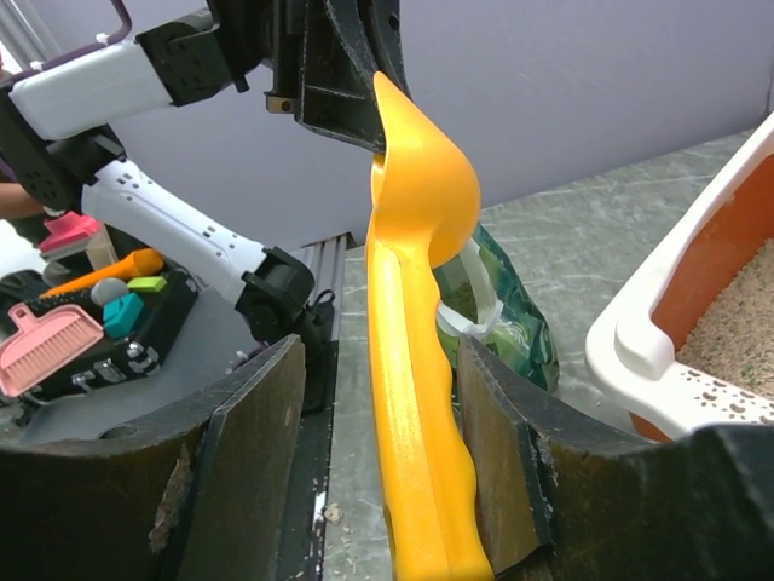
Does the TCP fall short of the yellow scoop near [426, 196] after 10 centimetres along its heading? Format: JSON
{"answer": false}

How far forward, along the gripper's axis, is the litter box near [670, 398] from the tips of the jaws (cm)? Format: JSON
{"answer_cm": 6.3}

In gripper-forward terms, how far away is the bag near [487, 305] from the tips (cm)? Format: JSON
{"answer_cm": 11.1}

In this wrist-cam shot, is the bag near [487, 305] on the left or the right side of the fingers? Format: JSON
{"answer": "right"}

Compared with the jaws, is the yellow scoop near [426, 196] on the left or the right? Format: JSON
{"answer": "right"}

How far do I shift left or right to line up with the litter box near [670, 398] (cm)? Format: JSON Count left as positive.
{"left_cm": -18.6}

